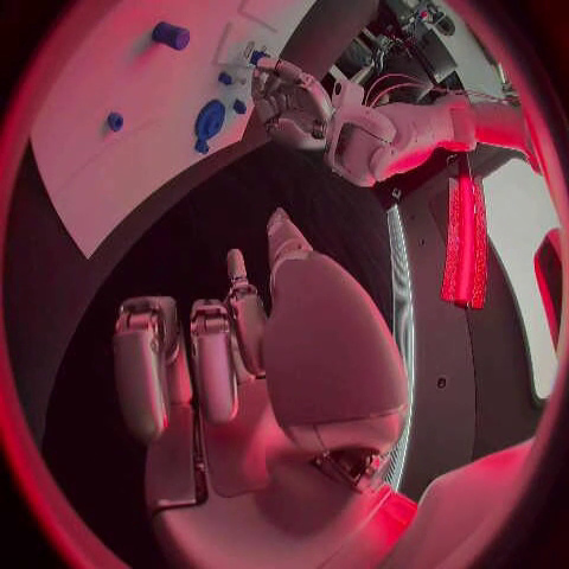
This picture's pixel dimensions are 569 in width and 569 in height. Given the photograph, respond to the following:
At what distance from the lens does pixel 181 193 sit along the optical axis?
11.87 inches

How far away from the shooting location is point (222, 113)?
7.90 inches

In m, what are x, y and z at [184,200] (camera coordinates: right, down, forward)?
(-0.234, -0.162, 0.327)

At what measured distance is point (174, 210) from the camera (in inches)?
12.12

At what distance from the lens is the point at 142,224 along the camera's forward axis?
0.227m

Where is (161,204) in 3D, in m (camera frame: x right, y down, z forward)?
(-0.238, -0.128, 0.253)

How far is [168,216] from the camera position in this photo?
29.7 cm

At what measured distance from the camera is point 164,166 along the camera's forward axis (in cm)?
18.9

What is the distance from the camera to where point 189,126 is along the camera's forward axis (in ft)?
0.583

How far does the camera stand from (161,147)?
6.27 inches

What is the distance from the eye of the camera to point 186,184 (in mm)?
297
